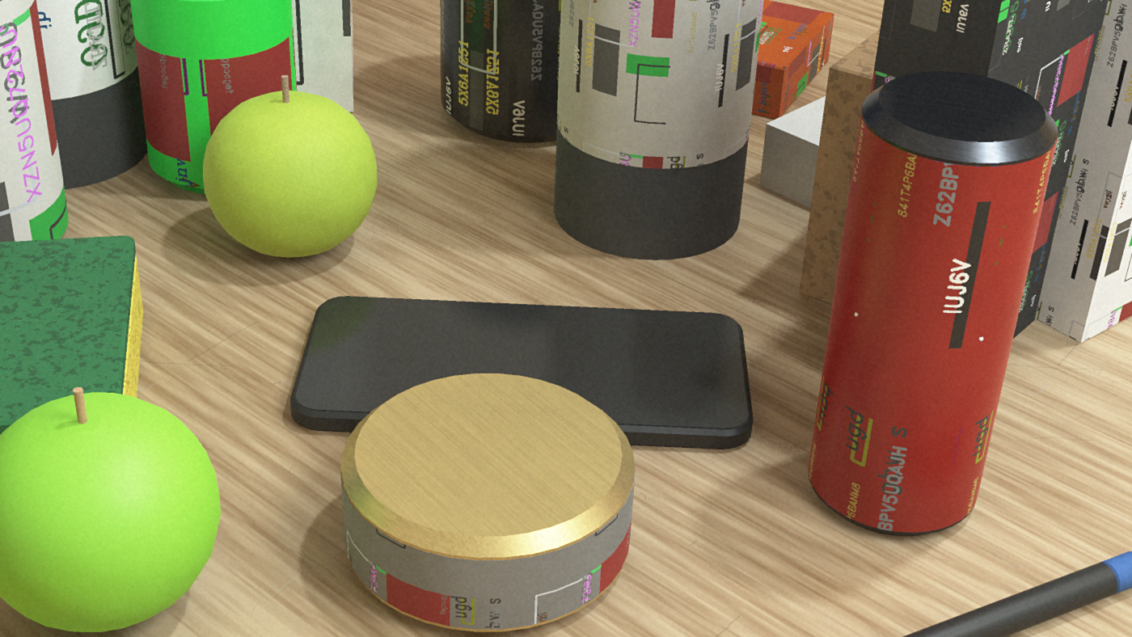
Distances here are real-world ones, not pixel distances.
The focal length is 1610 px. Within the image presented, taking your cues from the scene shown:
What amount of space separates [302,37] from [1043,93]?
332 mm

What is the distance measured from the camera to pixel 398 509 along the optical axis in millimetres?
441

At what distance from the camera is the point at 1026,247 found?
0.445 m

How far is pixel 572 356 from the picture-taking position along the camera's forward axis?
1.821 feet

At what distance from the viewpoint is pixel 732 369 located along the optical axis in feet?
1.812

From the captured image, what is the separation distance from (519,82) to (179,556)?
1.046ft

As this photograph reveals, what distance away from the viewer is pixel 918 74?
0.457 m

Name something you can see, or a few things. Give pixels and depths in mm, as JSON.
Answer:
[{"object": "can", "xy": [487, 502], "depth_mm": 445}]

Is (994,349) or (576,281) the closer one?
(994,349)

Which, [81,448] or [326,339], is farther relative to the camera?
[326,339]

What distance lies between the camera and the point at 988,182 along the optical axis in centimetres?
42.3

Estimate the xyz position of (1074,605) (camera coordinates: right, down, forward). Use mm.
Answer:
(146, 82, 463)

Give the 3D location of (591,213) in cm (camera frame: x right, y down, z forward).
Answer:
(1.0, -4.1, 62.7)

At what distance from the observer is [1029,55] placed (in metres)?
0.496

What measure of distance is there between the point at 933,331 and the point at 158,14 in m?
0.329

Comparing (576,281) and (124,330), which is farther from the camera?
(576,281)

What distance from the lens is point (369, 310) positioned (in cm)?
57.5

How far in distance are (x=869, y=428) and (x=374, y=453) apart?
14.4 cm
